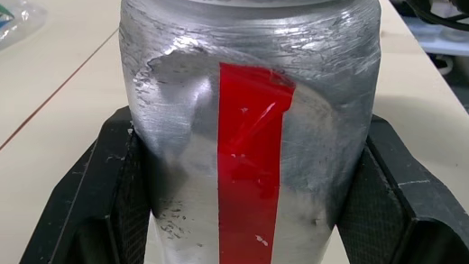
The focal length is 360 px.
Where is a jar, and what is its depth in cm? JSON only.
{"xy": [251, 21], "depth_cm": 5.5}
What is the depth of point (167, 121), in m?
0.065
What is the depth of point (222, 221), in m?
0.070
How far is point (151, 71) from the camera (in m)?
0.063
